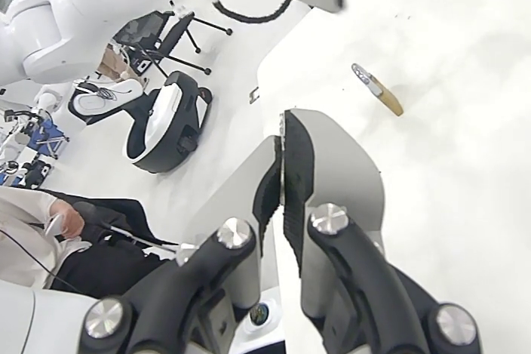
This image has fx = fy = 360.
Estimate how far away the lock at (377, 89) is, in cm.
36.5
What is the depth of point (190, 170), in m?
2.622
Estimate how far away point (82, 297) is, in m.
0.456
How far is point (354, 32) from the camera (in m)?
0.500
